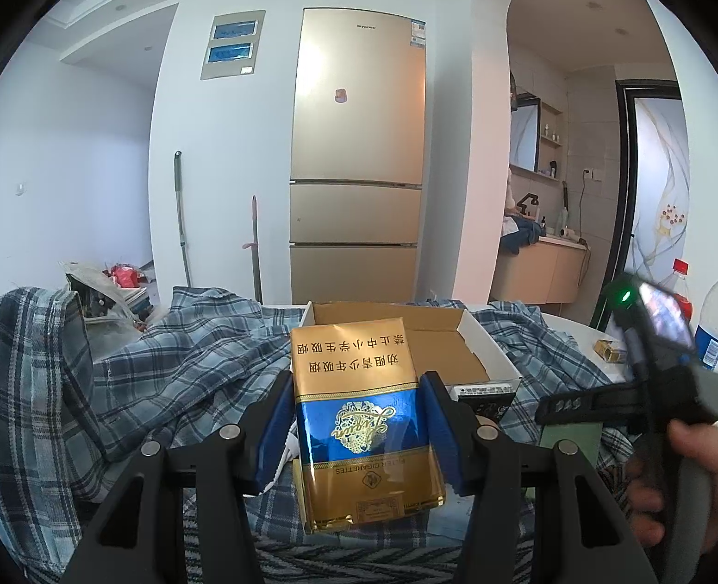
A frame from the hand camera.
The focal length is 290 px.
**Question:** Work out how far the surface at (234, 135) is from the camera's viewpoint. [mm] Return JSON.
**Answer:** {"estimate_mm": 1314}

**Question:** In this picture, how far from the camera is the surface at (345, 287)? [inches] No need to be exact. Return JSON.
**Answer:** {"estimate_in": 47}

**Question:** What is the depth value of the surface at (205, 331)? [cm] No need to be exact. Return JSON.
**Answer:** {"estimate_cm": 35}

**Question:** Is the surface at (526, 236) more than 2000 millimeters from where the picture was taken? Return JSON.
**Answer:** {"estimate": false}

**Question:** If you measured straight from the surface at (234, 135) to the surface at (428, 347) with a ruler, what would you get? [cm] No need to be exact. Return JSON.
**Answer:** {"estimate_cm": 155}

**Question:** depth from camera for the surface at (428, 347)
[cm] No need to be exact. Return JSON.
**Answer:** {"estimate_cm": 39}

